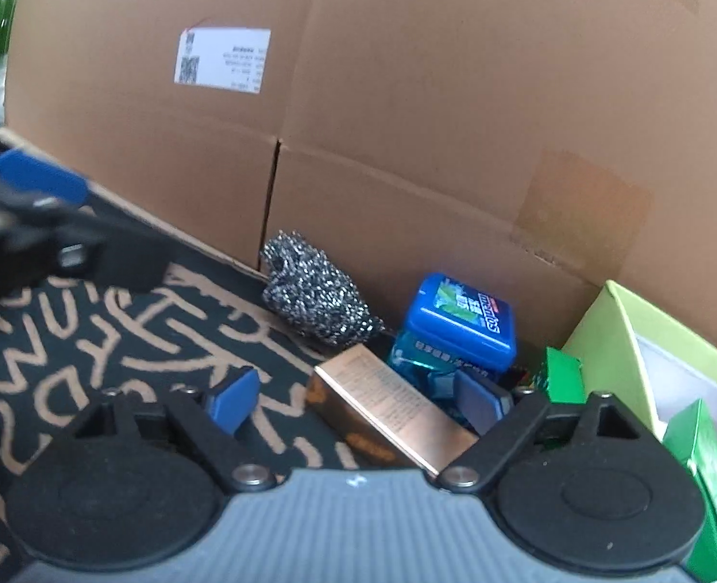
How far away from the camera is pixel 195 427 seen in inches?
2.94

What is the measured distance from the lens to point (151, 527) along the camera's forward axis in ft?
0.14

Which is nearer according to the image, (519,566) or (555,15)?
(519,566)

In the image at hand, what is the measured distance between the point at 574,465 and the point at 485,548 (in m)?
0.03

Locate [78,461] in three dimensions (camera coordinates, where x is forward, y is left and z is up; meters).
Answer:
(0.052, 0.059, -0.035)

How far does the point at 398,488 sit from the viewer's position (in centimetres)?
6.0

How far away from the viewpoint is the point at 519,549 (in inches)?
1.72

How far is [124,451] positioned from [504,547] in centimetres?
7.6

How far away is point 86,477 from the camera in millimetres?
49

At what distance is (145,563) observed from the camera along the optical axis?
36mm

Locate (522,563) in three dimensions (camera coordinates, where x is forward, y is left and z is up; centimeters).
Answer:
(4.0, -2.6, -4.3)

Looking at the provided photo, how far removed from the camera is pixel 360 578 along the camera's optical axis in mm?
41

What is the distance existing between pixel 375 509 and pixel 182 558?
34 mm

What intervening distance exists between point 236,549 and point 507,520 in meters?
0.05

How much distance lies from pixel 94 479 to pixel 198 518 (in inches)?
0.98

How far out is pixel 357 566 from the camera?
0.04 metres

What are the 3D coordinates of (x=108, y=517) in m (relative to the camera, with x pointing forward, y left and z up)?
(0.042, 0.044, -0.039)

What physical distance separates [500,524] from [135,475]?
6.9 cm

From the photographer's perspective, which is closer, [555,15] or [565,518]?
[565,518]

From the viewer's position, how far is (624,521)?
0.132 feet

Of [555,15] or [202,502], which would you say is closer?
[202,502]
